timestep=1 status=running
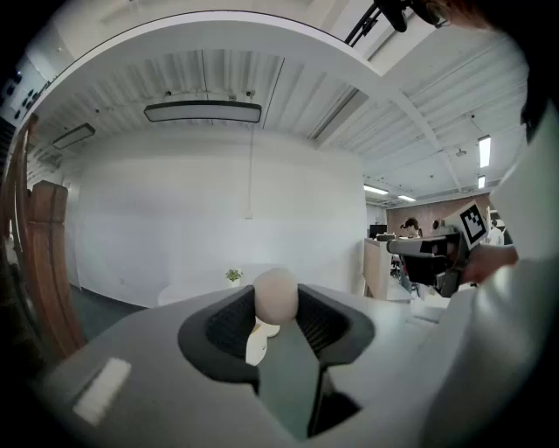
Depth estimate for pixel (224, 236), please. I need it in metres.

1.47 metres

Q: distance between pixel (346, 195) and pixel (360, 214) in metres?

0.42 metres

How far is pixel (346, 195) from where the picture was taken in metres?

1.96 metres

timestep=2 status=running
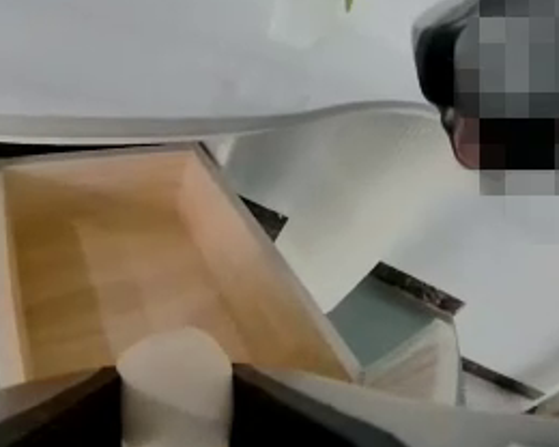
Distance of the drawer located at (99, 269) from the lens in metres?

0.28 metres

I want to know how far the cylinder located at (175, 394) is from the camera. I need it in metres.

0.10 metres

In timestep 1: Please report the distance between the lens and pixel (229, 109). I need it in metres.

0.95 metres

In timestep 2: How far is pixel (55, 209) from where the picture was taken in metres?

0.27 metres

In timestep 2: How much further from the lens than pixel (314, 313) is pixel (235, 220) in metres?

0.05 metres

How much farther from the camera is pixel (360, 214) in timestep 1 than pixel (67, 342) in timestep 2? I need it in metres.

1.79 metres

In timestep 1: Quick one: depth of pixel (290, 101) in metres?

1.23 metres

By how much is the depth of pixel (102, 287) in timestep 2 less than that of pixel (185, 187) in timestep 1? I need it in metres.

1.11 metres

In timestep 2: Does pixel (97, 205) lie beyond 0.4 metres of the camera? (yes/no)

no

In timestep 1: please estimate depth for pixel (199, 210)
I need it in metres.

1.42 metres

